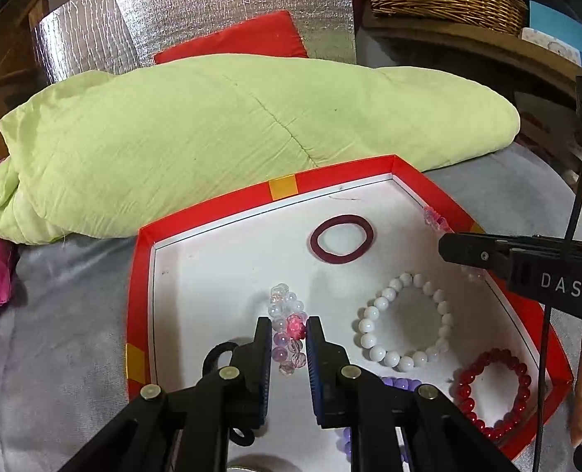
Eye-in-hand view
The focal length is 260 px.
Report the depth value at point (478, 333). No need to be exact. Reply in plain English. Relative to the camera, point (478, 333) sits at a depth of 13 cm.
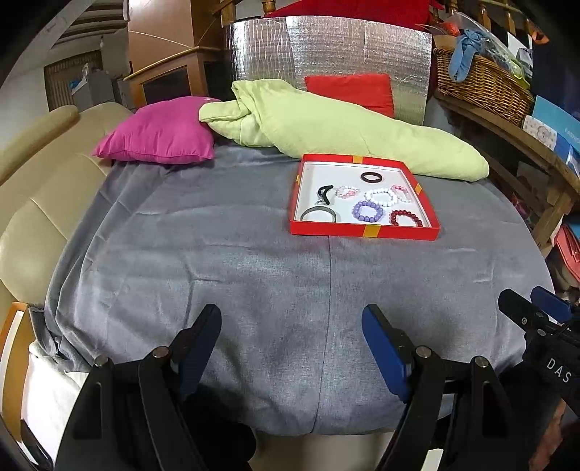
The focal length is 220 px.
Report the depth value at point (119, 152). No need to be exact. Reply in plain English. Relative to the camera, point (119, 152) sits at a depth of 48 cm.
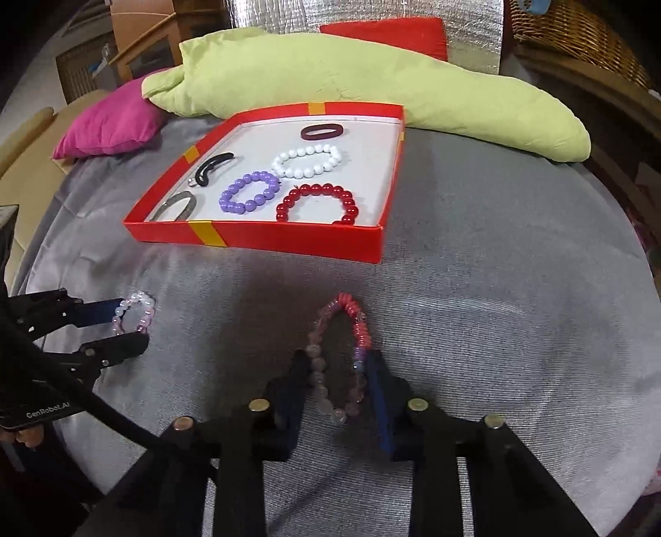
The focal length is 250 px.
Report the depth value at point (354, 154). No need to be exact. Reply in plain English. Relative to the camera, point (354, 154) sits at a depth of 24 cm.
